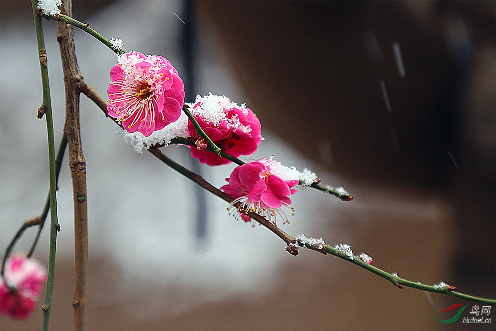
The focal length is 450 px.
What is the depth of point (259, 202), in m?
0.143
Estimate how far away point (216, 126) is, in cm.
14.1
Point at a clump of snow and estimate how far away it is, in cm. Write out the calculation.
Location: (156, 135)
Edge pixels: (126, 142), (187, 127)
Apparent span = √((187 − 126)² + (142 − 127)²) = 63 px
True span ≈ 2.0 cm
Distance = focal length × true span / apparent span = 450 × 2.0 / 63 = 14.3 cm
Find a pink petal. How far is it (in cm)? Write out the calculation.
Location: (243, 147)
Edge pixels: (227, 153), (256, 142)
Apparent span = √((256 − 227)² + (153 − 142)²) = 31 px
True span ≈ 1.0 cm
Distance = focal length × true span / apparent span = 450 × 1.0 / 31 = 14.5 cm
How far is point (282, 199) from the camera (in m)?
0.146
